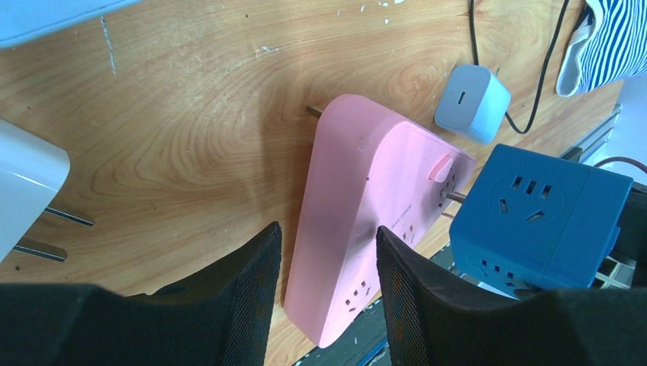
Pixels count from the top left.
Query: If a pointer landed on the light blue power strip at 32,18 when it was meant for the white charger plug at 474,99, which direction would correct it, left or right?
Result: right
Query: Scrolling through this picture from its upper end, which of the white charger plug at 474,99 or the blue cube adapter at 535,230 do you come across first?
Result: the white charger plug
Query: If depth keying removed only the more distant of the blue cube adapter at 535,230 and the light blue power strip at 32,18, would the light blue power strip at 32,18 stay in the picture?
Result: yes
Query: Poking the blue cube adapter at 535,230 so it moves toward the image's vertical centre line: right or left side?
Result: right
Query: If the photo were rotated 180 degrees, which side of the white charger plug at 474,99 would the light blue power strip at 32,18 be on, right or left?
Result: right
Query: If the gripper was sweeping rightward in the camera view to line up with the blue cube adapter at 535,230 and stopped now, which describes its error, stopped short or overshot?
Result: stopped short
